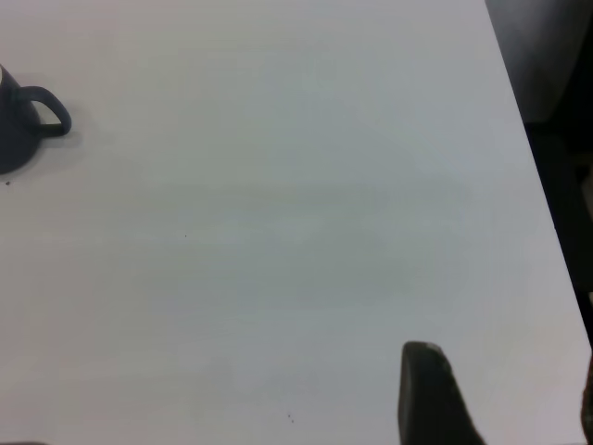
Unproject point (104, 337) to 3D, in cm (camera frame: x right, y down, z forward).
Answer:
(-15.6, 9.2, 47.4)

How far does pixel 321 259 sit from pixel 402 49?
0.27 meters

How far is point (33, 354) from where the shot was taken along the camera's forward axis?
18.41 inches

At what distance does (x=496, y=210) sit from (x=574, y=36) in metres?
0.41

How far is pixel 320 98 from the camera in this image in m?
0.59

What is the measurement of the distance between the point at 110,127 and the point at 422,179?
1.033ft

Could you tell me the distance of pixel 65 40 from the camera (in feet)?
2.06

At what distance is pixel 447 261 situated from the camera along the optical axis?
50.6cm

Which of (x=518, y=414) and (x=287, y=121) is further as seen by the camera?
(x=287, y=121)

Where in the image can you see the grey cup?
(18, 134)

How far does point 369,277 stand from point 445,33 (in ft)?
1.02

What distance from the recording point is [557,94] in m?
0.86

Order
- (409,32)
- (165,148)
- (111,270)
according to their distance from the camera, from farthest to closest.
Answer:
(409,32), (165,148), (111,270)

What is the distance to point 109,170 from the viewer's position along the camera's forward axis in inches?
21.66

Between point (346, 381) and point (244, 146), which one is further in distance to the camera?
point (244, 146)

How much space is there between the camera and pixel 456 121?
57.7 centimetres

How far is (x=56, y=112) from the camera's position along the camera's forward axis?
0.53 metres

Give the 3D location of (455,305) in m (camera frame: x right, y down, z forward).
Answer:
(0.141, 0.067, 0.487)
